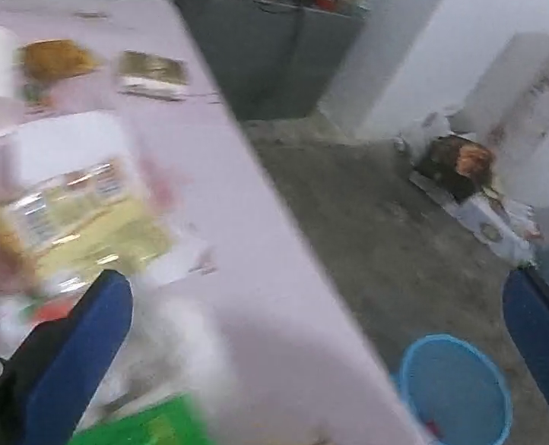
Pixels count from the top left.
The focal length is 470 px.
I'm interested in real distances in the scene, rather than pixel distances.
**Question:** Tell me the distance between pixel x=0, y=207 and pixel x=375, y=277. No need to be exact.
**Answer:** ~1039 millimeters

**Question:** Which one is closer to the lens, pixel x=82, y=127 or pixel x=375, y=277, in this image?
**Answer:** pixel x=82, y=127

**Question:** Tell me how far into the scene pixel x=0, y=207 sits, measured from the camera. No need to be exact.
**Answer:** ~247 millimeters

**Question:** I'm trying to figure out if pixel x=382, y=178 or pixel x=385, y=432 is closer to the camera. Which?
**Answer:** pixel x=385, y=432

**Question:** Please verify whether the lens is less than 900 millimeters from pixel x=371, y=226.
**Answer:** no

